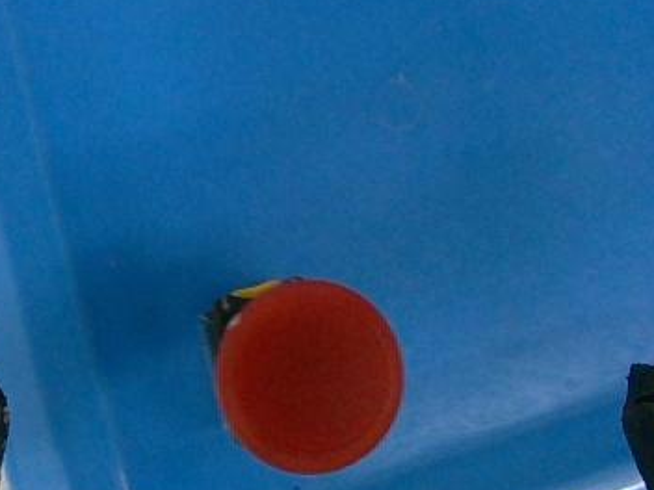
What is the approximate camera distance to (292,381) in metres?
0.149

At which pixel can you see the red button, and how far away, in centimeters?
[307,373], 15.0 centimeters

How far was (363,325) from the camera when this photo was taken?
0.154 meters

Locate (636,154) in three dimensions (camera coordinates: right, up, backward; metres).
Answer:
(0.103, 0.030, -0.261)

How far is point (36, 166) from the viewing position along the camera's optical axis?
213 mm

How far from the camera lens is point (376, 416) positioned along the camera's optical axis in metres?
0.152

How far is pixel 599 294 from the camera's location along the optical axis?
0.820 ft

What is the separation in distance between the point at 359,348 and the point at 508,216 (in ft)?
0.363

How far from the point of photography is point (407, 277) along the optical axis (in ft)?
0.774

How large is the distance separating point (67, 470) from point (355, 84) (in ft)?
0.470

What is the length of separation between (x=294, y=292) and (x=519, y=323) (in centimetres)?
11.4

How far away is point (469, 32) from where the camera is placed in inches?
9.96

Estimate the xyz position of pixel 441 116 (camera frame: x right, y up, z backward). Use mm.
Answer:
(36, 42, -246)

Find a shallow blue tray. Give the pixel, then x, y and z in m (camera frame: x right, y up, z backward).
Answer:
[0, 327], at (-0.081, -0.021, -0.181)

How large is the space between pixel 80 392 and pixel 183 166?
0.238 ft

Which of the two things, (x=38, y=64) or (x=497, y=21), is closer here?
(x=38, y=64)

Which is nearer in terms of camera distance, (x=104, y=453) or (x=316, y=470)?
(x=316, y=470)

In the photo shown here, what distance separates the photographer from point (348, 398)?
15.1 cm

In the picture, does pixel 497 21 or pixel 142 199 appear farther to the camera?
pixel 497 21
